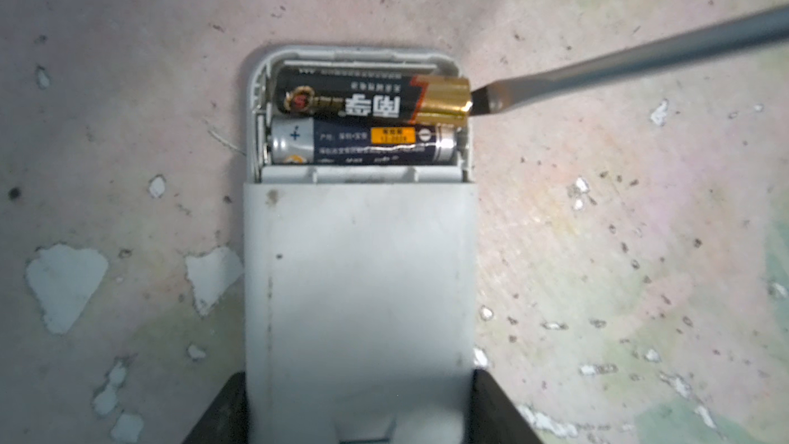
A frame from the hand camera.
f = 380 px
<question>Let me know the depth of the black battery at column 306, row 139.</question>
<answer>Approx. 3.4 in.</answer>
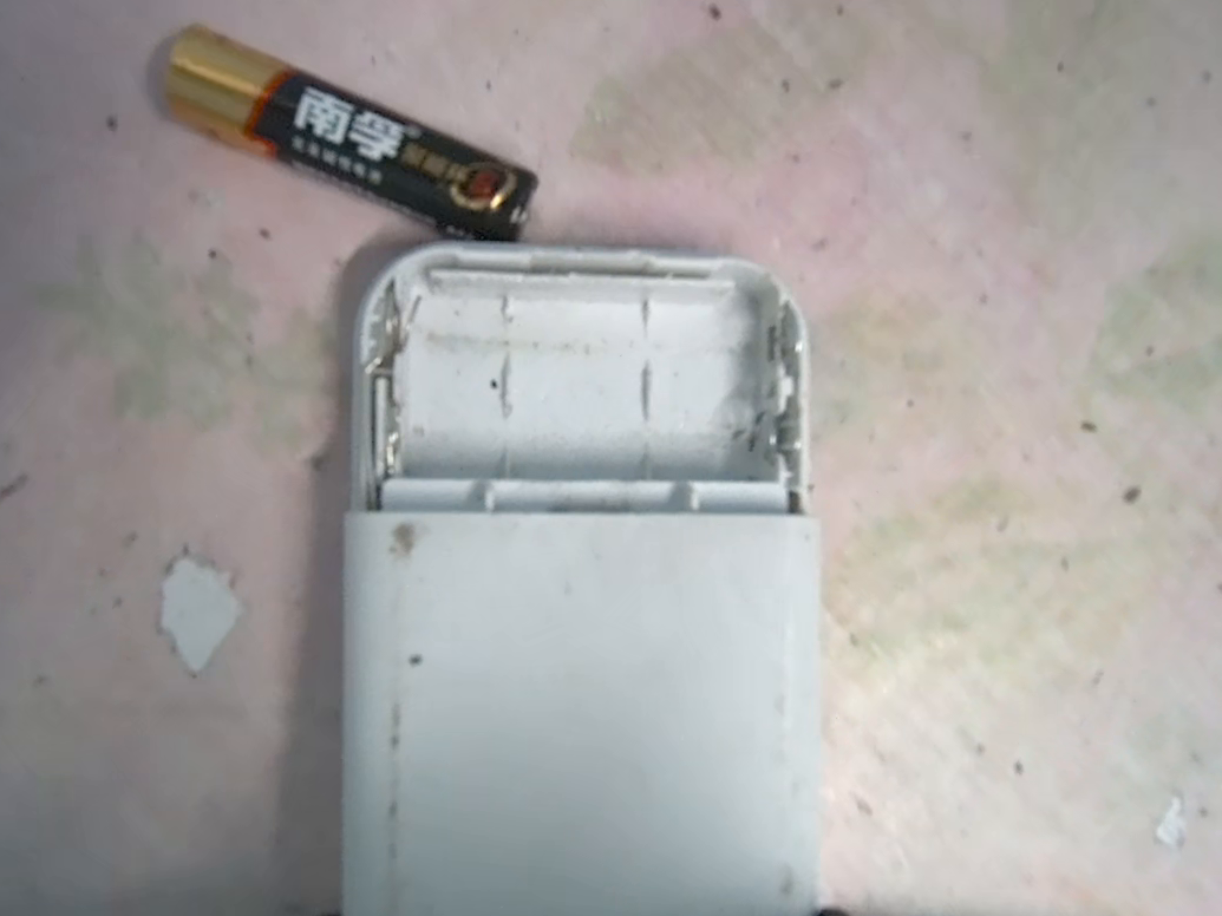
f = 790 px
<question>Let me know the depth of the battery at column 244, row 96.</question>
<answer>Approx. 3.8 in.</answer>
